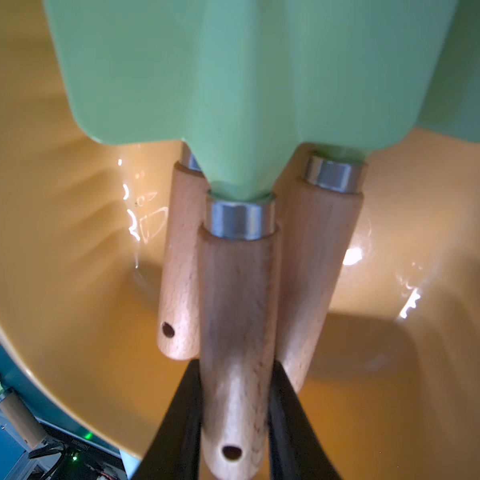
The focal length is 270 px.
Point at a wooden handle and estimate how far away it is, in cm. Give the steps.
Pixel: (225, 331)
Edge pixels: (200, 353), (273, 353)
Size in pixels = 273 - 200 = 73 px
Actual size ~ 1.9 cm
Depth = focal length * actual size / size in pixels = 270 * 1.9 / 73 = 7.0 cm
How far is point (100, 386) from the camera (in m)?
0.12
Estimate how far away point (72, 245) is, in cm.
10.8
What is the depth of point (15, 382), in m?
0.37
